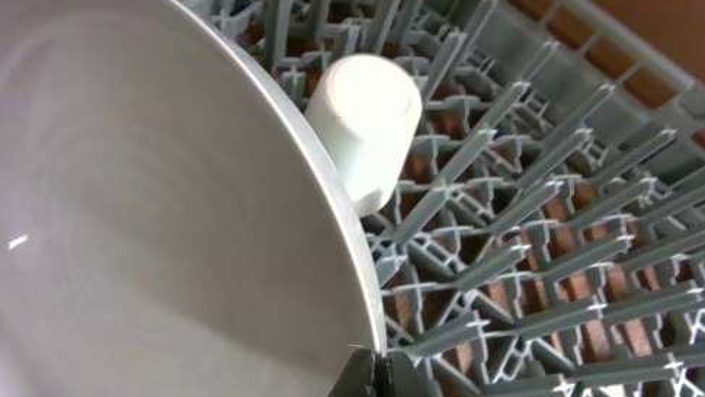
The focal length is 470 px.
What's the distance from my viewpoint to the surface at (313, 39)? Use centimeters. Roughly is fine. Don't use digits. Thirty-nine centimetres
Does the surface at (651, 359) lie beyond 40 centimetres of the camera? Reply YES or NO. NO
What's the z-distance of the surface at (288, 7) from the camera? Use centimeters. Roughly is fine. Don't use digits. Thirty-two centimetres
